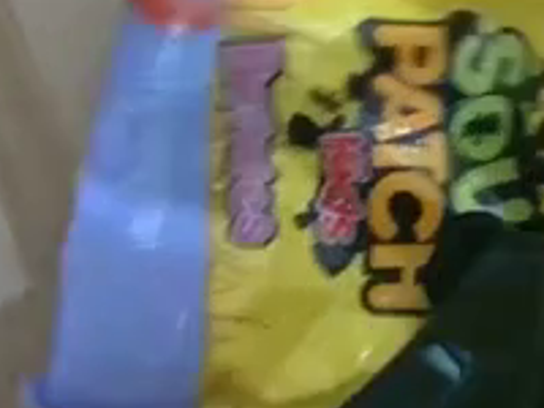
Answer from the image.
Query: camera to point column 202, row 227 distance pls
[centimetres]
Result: 8.7 cm
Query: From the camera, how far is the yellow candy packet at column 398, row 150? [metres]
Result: 0.083 m
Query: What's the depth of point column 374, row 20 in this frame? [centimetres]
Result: 8.5 cm
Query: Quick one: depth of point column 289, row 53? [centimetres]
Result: 8.6 cm
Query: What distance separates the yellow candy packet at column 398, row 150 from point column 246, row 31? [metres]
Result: 0.019 m
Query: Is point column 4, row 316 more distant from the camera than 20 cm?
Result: no
